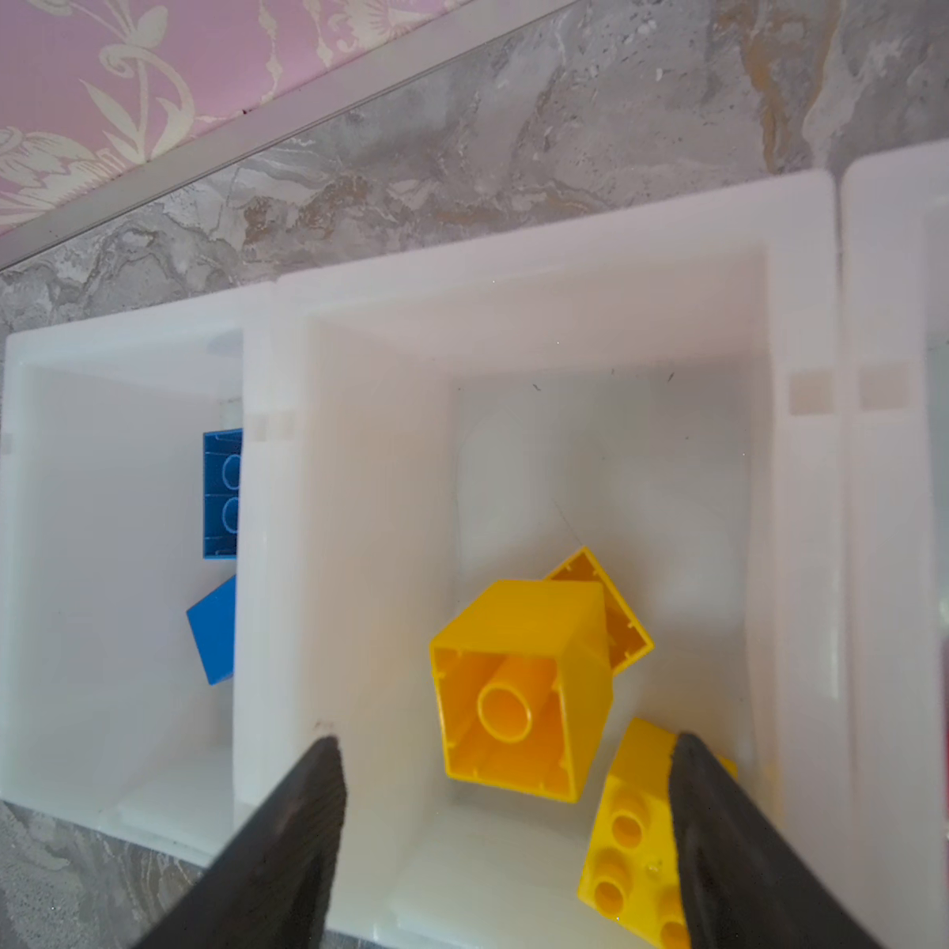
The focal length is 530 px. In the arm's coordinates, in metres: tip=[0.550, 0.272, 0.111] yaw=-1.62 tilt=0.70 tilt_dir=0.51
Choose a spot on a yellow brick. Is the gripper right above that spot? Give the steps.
Yellow brick: pixel (519, 698)
Going straight down, the gripper lands at: (537, 725)
Gap right in the image ~ -0.003 m
Gap up in the image ~ 0.006 m
Image right, in the arm's axes = (cos(yaw), sin(yaw)) = (cos(-1.62), sin(-1.62)) = (-0.049, -0.999)
Image up, in the arm's axes = (-sin(yaw), cos(yaw)) = (0.999, -0.049)
Move = gap right * image right + gap up * image up = -0.003 * (-0.049, -0.999) + 0.006 * (0.999, -0.049) = (0.006, 0.003) m
Target = tip + move = (0.550, 0.272) + (0.006, 0.003) = (0.556, 0.275) m
Length of the move = sqrt(0.006**2 + 0.003**2) = 0.007 m
Lined up (within 0.02 m)? 0.007 < 0.02, so yes
